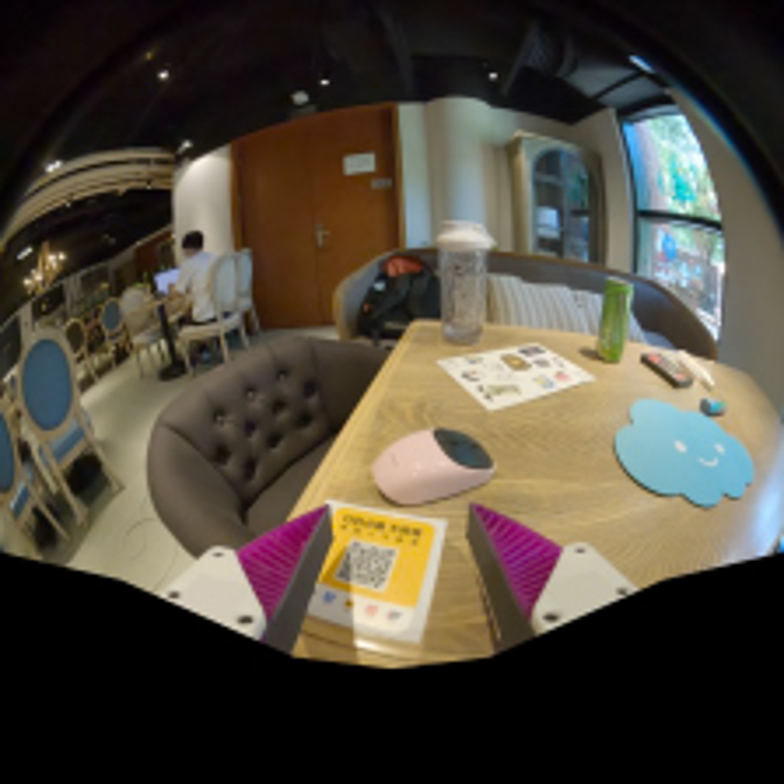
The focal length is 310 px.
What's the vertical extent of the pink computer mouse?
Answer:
I'd say 0.035 m.
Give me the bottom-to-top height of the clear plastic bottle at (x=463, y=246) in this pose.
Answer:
It stands 0.202 m high.
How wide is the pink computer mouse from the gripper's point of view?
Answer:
It measures about 0.057 m.
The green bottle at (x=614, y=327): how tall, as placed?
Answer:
It's 0.143 m tall.
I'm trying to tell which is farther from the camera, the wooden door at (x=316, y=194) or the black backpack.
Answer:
The wooden door is more distant.
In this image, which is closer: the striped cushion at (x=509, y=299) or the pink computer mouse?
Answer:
The pink computer mouse is closer to the camera.
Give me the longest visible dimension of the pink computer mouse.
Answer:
Approximately 0.098 m.
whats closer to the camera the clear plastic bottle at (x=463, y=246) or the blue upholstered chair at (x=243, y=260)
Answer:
It's the clear plastic bottle.
